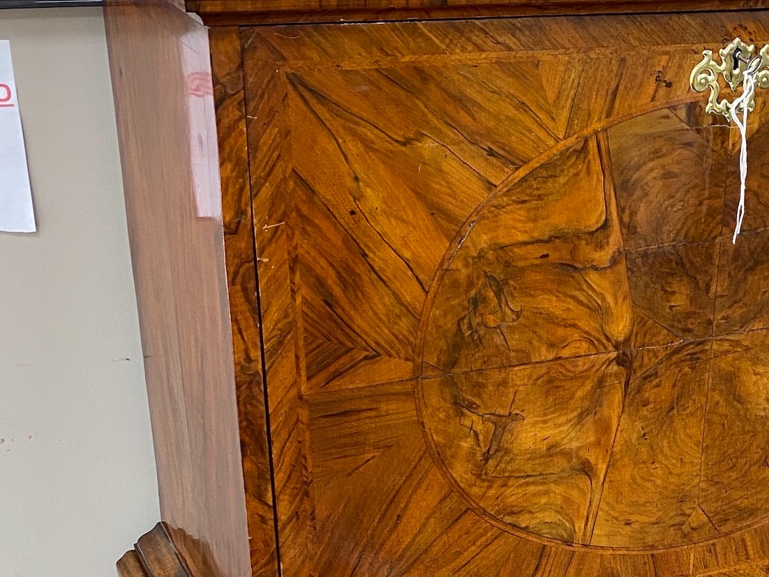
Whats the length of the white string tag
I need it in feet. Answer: 0.6
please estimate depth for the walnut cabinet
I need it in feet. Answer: 7.2
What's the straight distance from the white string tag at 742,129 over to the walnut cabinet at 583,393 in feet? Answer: 1.0
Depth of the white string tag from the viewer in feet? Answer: 7.0
